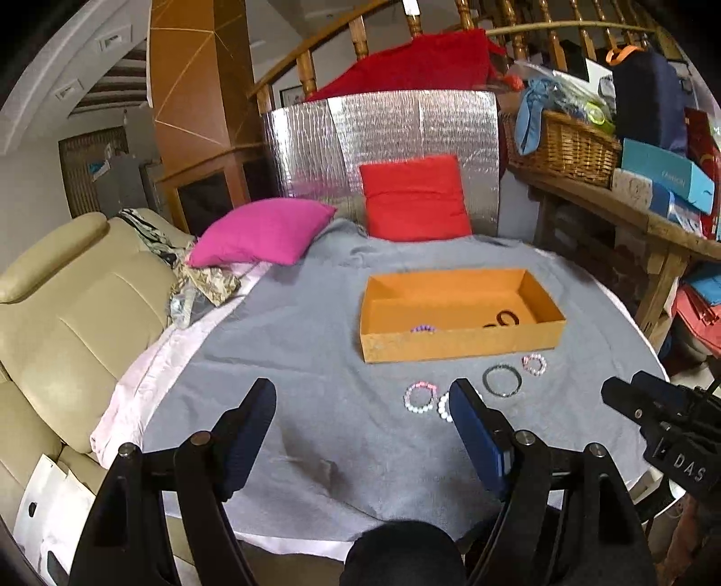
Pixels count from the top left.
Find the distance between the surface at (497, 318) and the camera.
Around 50.2cm.

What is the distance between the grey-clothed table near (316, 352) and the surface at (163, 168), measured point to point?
Around 111.6cm.

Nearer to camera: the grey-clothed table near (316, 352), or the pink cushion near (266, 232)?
The grey-clothed table.

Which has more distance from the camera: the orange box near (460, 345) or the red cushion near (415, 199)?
The red cushion.

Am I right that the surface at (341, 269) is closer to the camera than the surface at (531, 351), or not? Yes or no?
No.

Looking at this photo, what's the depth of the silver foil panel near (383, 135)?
Around 98.0cm.

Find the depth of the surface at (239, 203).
Around 98.5cm.

